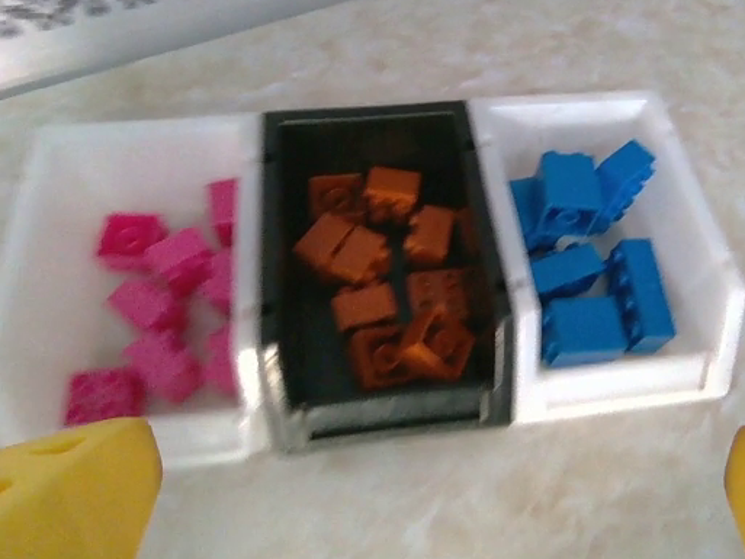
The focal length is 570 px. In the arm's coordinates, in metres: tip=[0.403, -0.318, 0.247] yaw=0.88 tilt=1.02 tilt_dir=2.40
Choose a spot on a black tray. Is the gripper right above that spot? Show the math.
Black tray: at (366, 112)
Going straight down, the gripper lands at: (397, 552)
Offset right in the image ~ -0.031 m
Offset up in the image ~ 0.220 m
Image right, in the arm's axes = (cos(yaw), sin(yaw)) = (cos(0.88), sin(0.88)) = (0.637, 0.771)
Image up, in the arm's axes = (-sin(yaw), cos(yaw)) = (-0.771, 0.637)
Move = offset right * image right + offset up * image up = -0.031 * (0.637, 0.771) + 0.220 * (-0.771, 0.637) = (-0.189, 0.116) m
Goal = tip + move = (0.403, -0.318) + (-0.189, 0.116) = (0.214, -0.202) m
Length of the move = sqrt((-0.189)**2 + 0.116**2) = 0.222 m
Lined up (within 0.02 m)? 0.222 >= 0.02, so no
